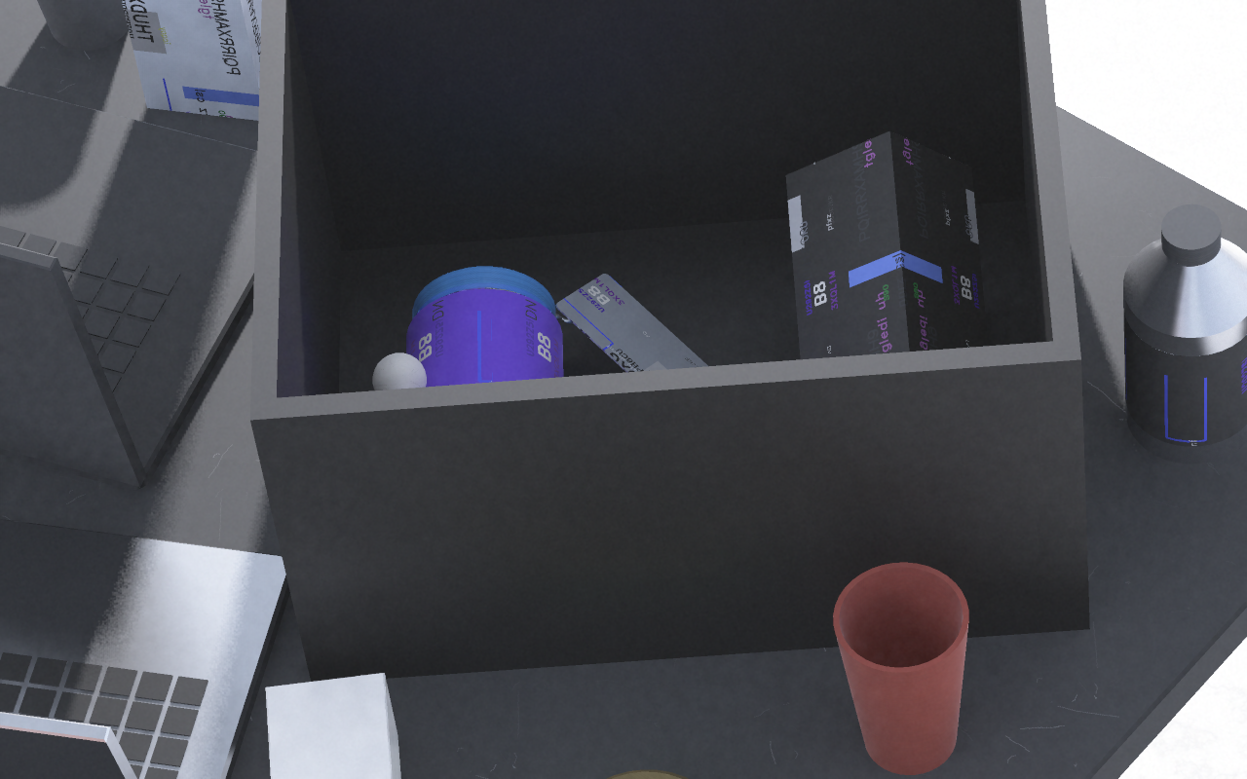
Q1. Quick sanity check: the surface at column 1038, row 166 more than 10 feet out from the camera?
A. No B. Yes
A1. A.

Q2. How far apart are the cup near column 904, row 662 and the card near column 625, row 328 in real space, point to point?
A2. 1 foot.

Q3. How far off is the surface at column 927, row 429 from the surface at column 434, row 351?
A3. 1 foot.

